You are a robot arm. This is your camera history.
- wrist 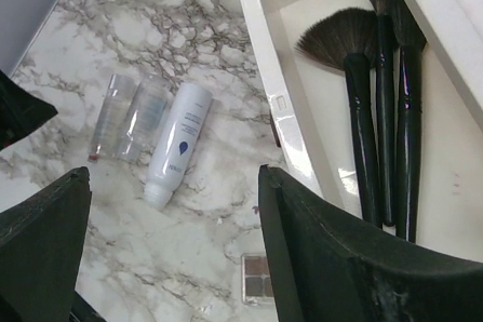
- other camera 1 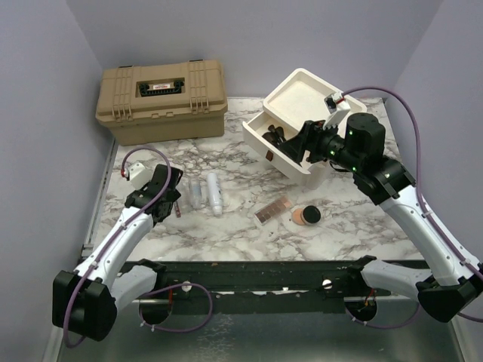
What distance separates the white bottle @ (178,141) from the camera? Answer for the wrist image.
0.505 m
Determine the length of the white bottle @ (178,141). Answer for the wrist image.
0.155 m
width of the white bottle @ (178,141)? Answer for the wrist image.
0.042 m
